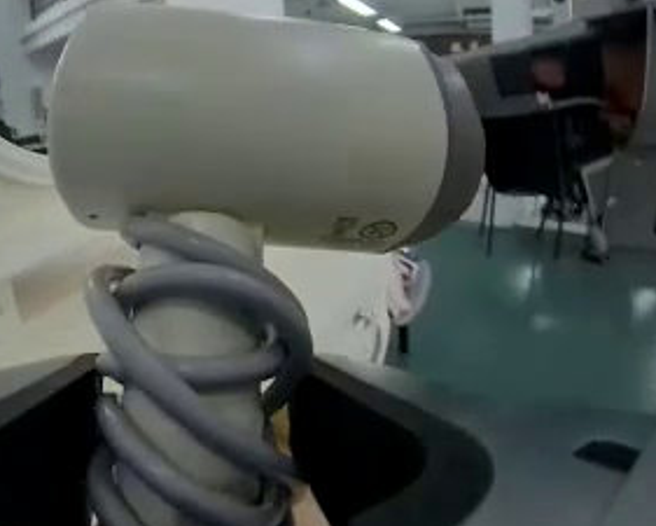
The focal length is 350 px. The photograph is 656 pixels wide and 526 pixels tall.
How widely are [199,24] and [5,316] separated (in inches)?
17.24

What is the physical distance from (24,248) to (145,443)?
1.435 feet

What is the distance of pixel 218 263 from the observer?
0.07 metres

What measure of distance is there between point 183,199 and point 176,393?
40mm

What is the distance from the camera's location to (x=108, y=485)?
69 mm

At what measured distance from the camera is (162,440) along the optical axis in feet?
0.22

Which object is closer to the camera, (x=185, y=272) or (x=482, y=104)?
(x=185, y=272)

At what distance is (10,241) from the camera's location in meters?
0.35

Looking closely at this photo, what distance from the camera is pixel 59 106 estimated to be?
0.05 m

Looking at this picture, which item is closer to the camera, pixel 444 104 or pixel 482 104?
pixel 444 104

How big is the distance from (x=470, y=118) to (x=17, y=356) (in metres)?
0.45

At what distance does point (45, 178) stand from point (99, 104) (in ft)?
1.64

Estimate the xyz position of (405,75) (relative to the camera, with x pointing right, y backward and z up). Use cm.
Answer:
(2.0, -7.7, 4.1)

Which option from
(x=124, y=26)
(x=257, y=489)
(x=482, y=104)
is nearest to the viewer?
(x=124, y=26)

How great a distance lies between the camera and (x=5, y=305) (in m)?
0.30

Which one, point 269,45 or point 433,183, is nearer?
point 269,45

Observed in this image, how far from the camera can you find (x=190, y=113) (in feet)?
0.20

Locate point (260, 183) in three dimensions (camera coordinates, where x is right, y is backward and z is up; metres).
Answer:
(-0.014, -0.073, 0.017)

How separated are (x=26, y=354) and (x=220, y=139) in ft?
1.34

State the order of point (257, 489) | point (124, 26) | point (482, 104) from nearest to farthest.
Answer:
1. point (124, 26)
2. point (257, 489)
3. point (482, 104)

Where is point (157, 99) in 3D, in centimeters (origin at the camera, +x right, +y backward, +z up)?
(-3.2, -5.8, 3.2)

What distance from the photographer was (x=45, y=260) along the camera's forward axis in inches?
13.19

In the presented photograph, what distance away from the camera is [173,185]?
67mm
